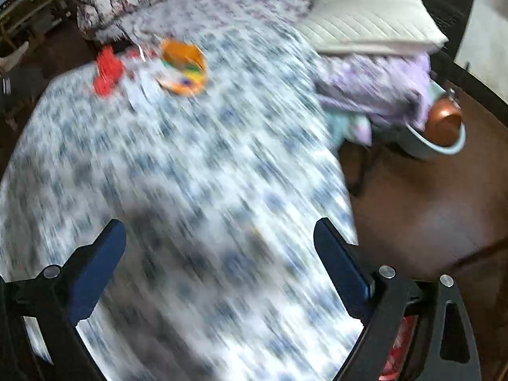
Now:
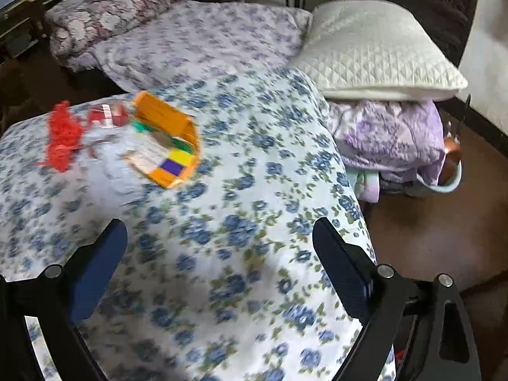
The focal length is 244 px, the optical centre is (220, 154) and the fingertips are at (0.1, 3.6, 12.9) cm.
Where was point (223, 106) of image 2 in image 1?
[226, 49]
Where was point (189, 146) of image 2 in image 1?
[198, 69]
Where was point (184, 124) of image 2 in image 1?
[196, 55]
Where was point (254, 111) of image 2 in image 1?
[248, 51]
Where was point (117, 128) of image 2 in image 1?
[149, 60]
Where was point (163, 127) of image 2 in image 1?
[180, 57]
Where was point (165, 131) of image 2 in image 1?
[182, 60]
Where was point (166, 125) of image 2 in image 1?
[183, 55]
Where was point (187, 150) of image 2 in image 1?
[197, 71]
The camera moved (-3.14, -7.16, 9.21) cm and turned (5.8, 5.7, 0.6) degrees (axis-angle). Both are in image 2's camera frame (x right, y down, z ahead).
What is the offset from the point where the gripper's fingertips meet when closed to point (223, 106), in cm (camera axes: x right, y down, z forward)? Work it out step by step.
Match in image 1: (226, 49)
Lens distortion: too large to triangulate
Depth ~ 27.4 cm
Right of the camera = (x - centre x) * depth / focal length = (223 - 220) * 27.4 / 244 = 0.3 cm
Down from the camera = (y - centre y) * depth / focal length = (106 - 154) * 27.4 / 244 = -5.4 cm
Offset = (right, down, depth) - fingertips = (0.3, -5.4, 27.4) - (0.1, 3.6, 12.9) = (0.2, -9.0, 14.5) cm
If I closed now, would that point be between the fingertips? no
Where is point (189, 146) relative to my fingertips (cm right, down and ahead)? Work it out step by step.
Match in image 1: (198, 69)
Lens distortion: too large to triangulate
Depth ~ 21.0 cm
Right of the camera = (x - centre x) * depth / focal length = (189 - 220) * 21.0 / 244 = -2.7 cm
Down from the camera = (y - centre y) * depth / focal length = (146 - 154) * 21.0 / 244 = -0.7 cm
Offset = (right, down, depth) - fingertips = (-2.7, -0.7, 21.0) - (0.1, 3.6, 12.9) = (-2.8, -4.3, 8.1) cm
If I closed now, would that point be between the fingertips? no
